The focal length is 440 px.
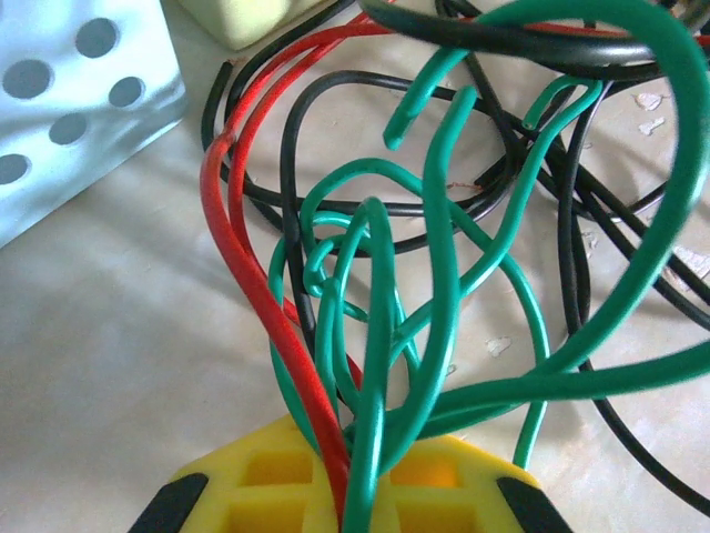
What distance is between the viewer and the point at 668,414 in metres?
0.110

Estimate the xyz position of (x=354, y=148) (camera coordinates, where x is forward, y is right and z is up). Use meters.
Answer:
(0.126, 0.002, 0.035)

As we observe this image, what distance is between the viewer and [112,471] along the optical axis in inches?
3.73

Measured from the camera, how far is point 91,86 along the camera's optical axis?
89 mm

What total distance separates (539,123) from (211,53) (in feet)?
0.328

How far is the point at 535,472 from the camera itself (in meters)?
0.103

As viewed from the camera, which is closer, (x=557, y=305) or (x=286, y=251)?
(x=286, y=251)

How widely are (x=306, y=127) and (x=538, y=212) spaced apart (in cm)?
7.1

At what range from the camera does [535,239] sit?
122mm

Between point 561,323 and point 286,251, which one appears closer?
point 286,251

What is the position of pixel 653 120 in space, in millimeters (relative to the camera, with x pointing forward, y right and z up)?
(139, 99, 48)

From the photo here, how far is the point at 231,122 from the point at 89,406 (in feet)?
0.256

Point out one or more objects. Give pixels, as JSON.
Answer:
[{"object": "red cable", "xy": [240, 255]}]

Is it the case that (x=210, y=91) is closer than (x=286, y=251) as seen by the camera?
No

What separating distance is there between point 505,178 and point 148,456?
11.2 cm

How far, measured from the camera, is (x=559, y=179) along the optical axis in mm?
121

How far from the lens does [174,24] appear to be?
13.3 centimetres

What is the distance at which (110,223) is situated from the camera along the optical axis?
0.112m
